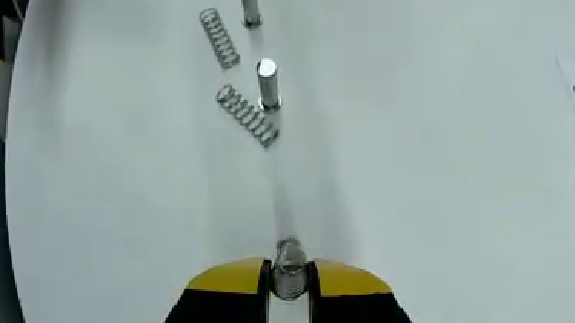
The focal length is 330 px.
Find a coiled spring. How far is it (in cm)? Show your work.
Location: (231, 99)
Edge pixels: (220, 89), (274, 140)
Apparent size = sqrt((274 - 220)^2 + (140 - 89)^2) = 74 px
Actual size ≈ 5.6 cm
Depth = focal length * actual size / apparent size = 330 * 5.6 / 74 = 25.0 cm
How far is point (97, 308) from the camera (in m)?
0.190
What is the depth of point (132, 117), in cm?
23.7
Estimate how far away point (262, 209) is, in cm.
21.6
